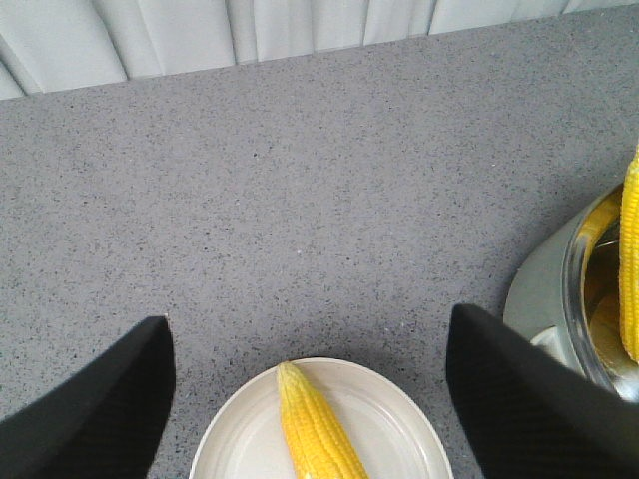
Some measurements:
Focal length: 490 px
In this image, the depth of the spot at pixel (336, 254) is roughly 48.4 cm.
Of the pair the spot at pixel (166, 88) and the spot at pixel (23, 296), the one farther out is the spot at pixel (166, 88).
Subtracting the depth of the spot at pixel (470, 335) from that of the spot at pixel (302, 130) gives 45.2 cm.
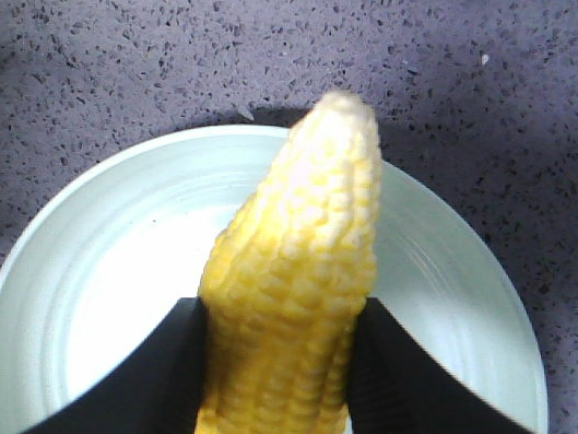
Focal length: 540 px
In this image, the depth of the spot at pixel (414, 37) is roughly 19.2 cm.
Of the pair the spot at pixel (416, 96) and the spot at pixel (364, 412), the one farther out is the spot at pixel (416, 96).
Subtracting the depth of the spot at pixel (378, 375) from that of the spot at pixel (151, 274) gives 11.1 cm.
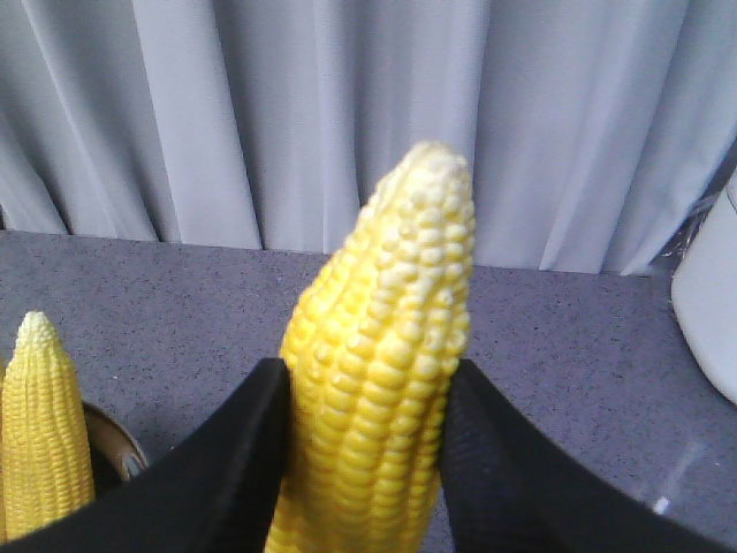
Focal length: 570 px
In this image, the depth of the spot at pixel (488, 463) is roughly 8.3 cm.
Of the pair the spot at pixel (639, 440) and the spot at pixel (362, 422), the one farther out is the spot at pixel (639, 440).
